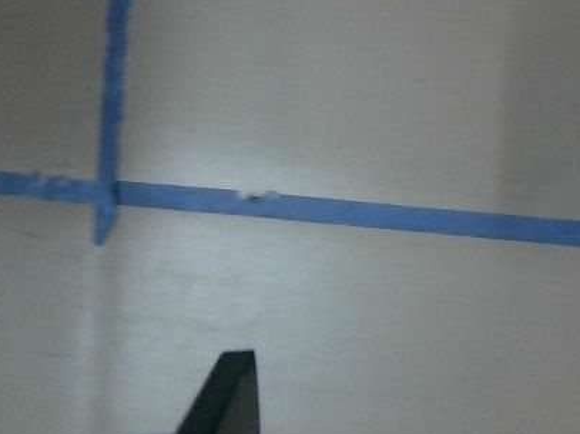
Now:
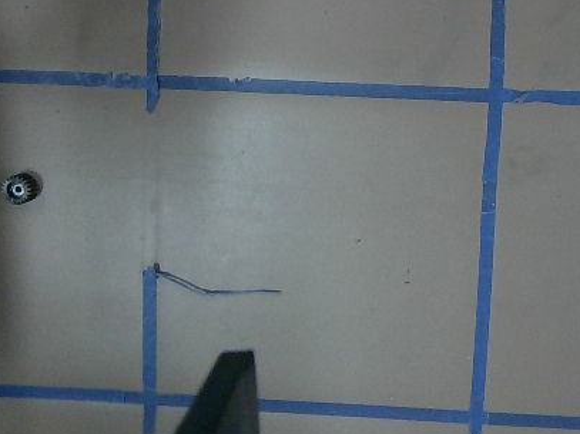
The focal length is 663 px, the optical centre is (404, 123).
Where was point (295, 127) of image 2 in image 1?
[353, 285]
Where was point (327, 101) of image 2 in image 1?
[412, 242]
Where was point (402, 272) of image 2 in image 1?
out of view
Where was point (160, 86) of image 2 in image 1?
[118, 200]
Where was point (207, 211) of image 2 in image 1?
hidden
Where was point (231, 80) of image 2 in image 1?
[243, 195]
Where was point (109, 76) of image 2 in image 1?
[33, 179]
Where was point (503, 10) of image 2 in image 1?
out of view
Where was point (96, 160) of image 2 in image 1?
[5, 322]
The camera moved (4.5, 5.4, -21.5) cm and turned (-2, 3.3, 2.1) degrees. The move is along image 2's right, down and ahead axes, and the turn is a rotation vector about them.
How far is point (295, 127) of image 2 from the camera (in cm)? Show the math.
In image 1: (353, 285)
Lens distortion: small
Corrected for the turn = (353, 285) rotated by (2, -3.3, -2.1) degrees = (320, 264)
Disparity in y = 264 - 127 = 137 px
Pixels from centre = 264 - 123 = 141 px
Depth = (focal length * move down - pixels from centre * move ahead) / disparity = (663 * 5.4 - 141 * (-21.5)) / 137 = (3580.2 - (-3031.5)) / 137 = 6611.7 / 137 = 48.3 cm
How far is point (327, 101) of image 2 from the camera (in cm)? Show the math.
In image 1: (412, 242)
Lens distortion: small
Corrected for the turn = (412, 242) rotated by (2, -3.3, -2.1) degrees = (378, 219)
Disparity in y = 219 - 101 = 118 px
Pixels from centre = 219 - 123 = 96 px
Depth = (focal length * move down - pixels from centre * move ahead) / disparity = (663 * 5.4 - 96 * (-21.5)) / 118 = (3580.2 - (-2064)) / 118 = 5644.2 / 118 = 47.8 cm
